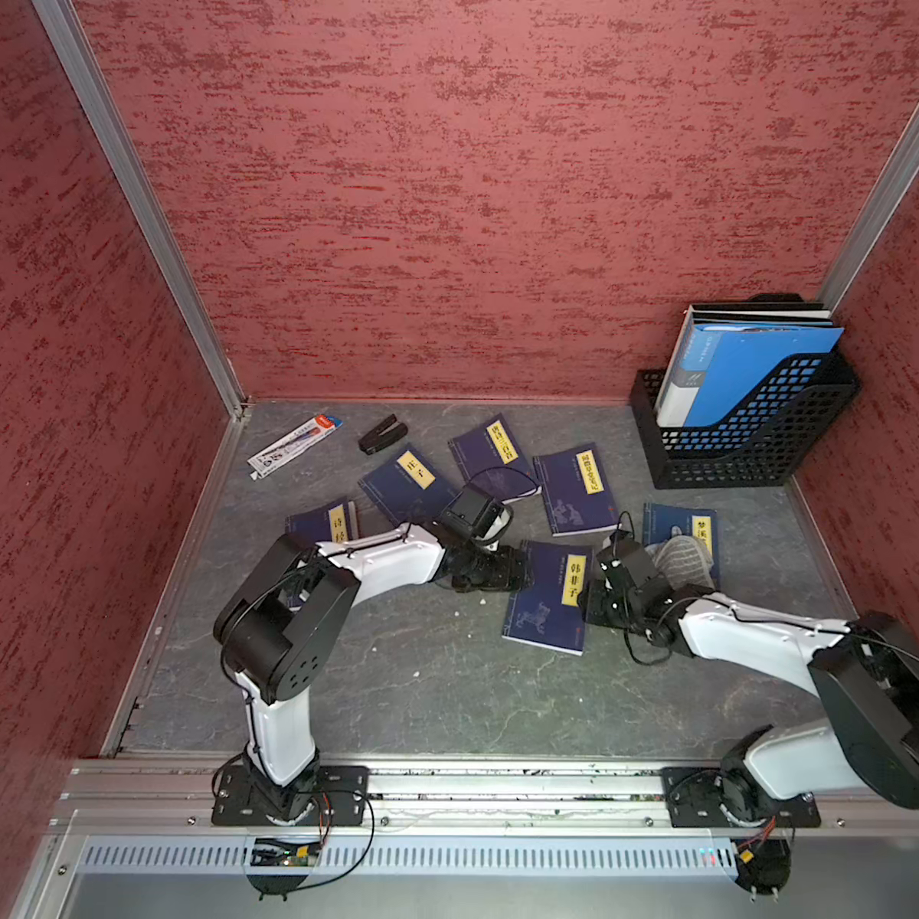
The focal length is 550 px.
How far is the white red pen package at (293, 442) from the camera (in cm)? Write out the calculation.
Endpoints: (250, 470), (336, 415)
Physical size ~ 20.6 cm
Apparent size = sqrt((336 - 250)**2 + (470 - 415)**2) = 102 px
Depth = focal length * physical size / apparent size = 550 * 20.6 / 102 = 111.1 cm
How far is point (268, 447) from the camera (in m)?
1.139
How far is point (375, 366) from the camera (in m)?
1.182
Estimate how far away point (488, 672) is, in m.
0.867
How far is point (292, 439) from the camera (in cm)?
115.3
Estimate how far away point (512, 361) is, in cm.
117.8
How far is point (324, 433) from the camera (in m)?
1.164
